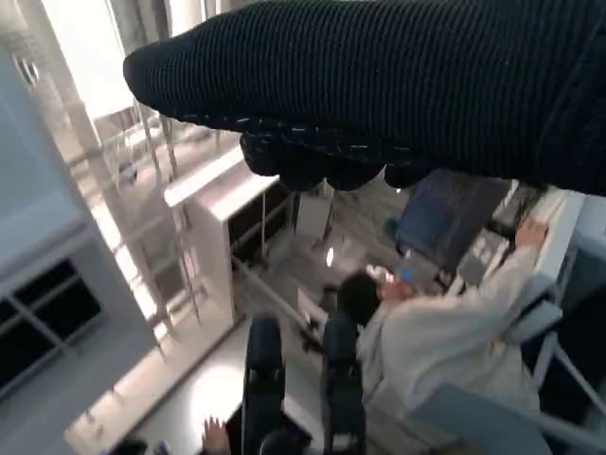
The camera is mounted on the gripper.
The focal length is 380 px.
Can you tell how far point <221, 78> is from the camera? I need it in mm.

73mm.

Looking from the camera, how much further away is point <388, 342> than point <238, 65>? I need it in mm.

942mm.

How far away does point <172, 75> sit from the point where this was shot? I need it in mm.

78mm from the camera.

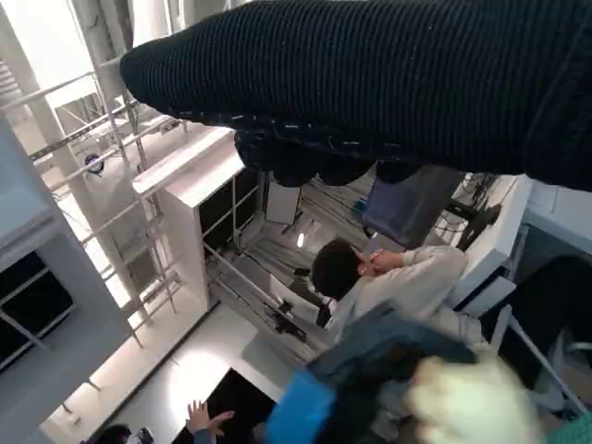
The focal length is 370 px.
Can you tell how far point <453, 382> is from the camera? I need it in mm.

235mm.

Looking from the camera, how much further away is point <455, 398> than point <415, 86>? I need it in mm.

148mm.

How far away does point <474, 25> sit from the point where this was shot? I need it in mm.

76mm from the camera.

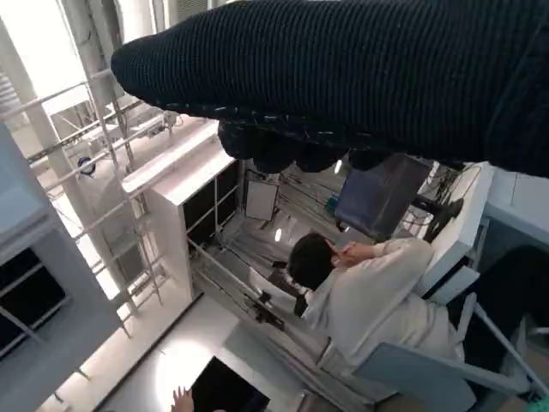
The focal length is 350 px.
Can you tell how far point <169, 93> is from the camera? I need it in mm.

81mm.

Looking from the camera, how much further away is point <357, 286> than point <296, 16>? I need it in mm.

1091mm.

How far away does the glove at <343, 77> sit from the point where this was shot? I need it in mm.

62mm from the camera.

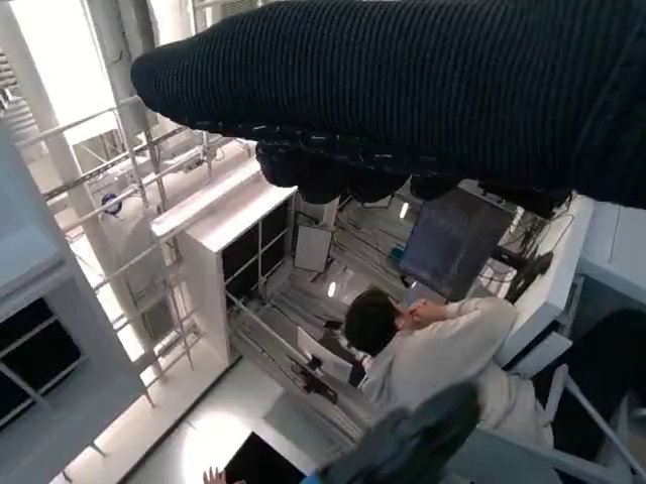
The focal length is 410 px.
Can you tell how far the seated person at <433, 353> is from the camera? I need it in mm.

1156mm.

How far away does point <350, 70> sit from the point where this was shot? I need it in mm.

66mm from the camera.

